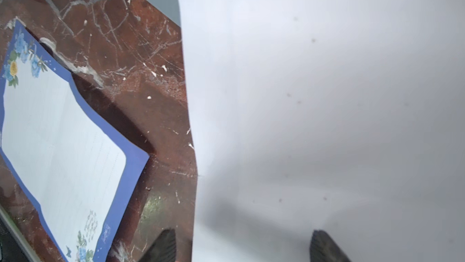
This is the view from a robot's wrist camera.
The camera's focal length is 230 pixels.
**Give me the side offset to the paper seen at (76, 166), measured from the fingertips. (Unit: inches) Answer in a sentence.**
The side-to-side move that centers the gripper on the paper seen at (76, 166) is 6.1 inches to the left.

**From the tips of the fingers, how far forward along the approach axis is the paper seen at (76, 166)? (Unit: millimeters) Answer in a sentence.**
Measured along the approach axis, the fingertips are short of the paper seen at (76, 166) by 105 millimeters.

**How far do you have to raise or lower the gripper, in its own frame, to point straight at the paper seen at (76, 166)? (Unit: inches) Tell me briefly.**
Move 2.1 inches down.

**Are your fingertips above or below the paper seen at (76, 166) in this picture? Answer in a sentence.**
The fingertips appear below the paper seen at (76, 166) in the picture.

